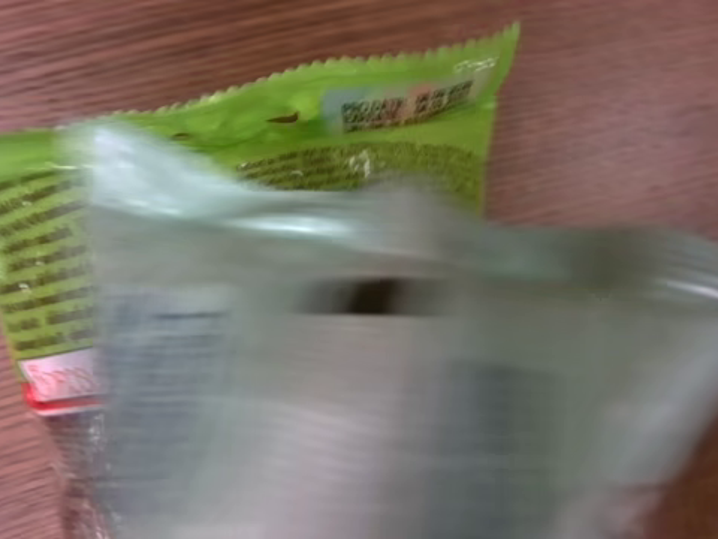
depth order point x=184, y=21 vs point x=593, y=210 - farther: point x=593, y=210
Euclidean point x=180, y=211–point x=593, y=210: 5.3 in
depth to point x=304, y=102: 5.5 in
